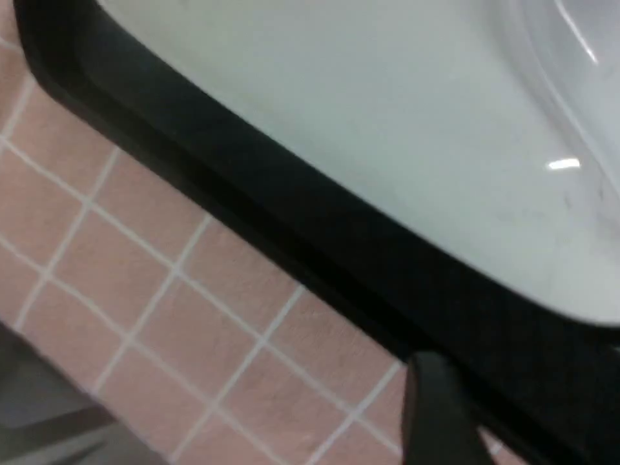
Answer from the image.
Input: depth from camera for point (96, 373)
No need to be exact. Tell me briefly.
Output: Roughly 0.27 m.
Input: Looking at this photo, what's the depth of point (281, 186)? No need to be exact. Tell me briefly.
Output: It's roughly 0.23 m from the lens.
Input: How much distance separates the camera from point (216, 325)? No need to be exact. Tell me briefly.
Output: That's 0.25 m.
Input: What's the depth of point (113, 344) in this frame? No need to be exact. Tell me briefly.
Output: Roughly 0.27 m from the viewpoint.
